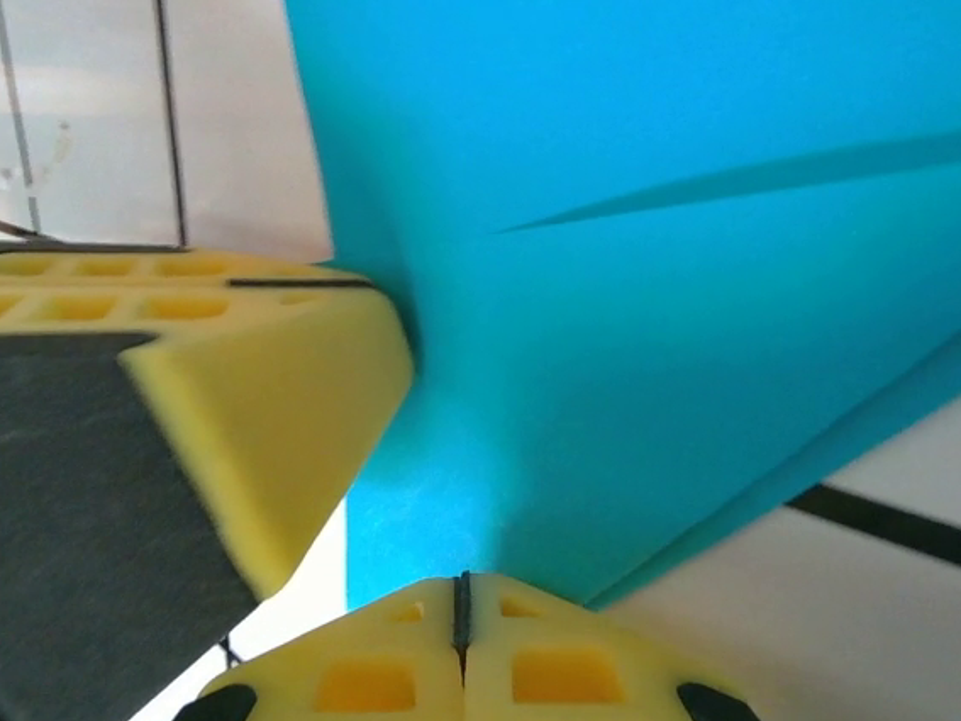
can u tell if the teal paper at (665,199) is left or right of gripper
right
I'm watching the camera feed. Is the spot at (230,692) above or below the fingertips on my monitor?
below
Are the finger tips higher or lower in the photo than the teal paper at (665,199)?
lower
